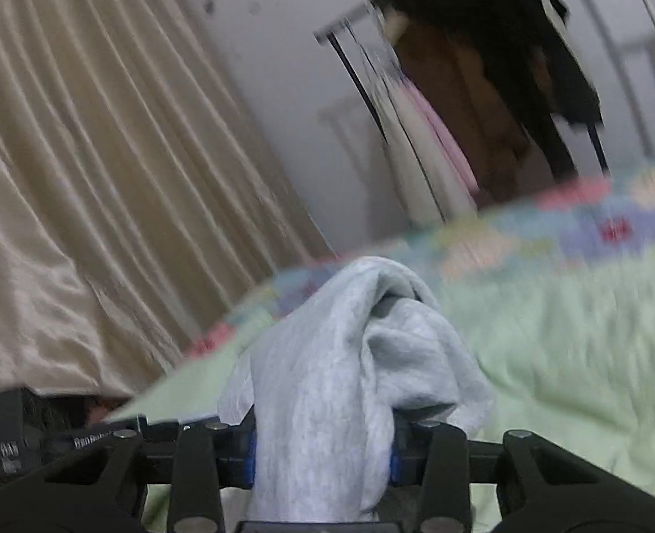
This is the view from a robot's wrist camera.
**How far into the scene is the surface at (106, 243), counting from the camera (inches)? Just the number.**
41.7

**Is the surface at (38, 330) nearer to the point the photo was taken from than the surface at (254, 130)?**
yes

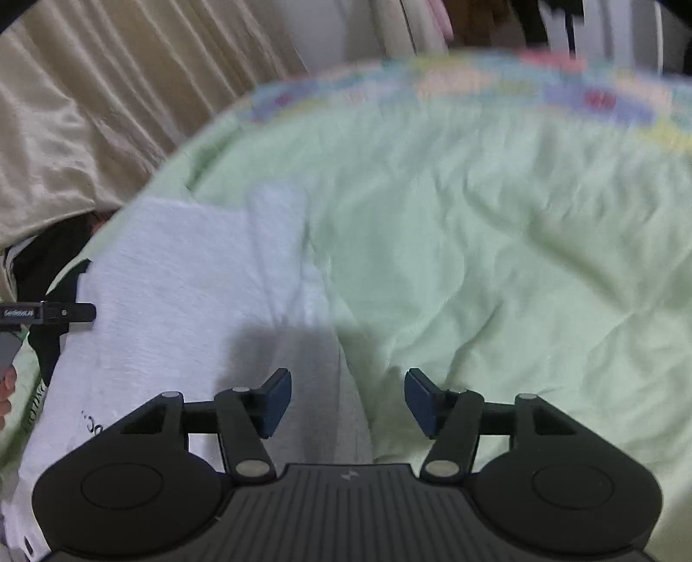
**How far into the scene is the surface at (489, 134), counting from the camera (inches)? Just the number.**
8.7

